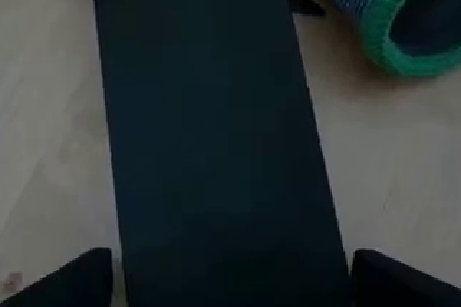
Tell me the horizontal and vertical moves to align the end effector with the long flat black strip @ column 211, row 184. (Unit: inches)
left 0.2 inches, then up 0.7 inches
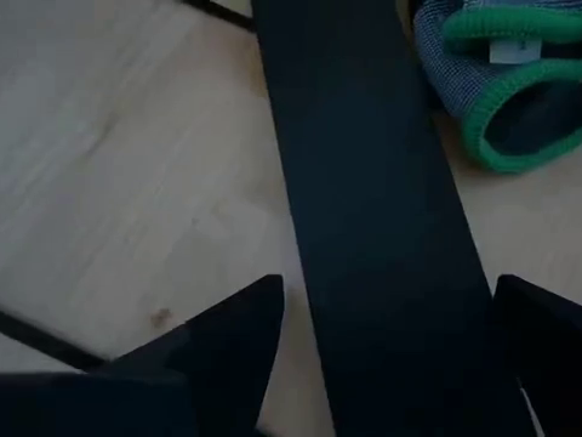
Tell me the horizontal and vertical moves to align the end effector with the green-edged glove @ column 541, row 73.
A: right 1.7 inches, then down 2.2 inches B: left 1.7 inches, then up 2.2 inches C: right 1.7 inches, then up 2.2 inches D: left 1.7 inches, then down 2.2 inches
C
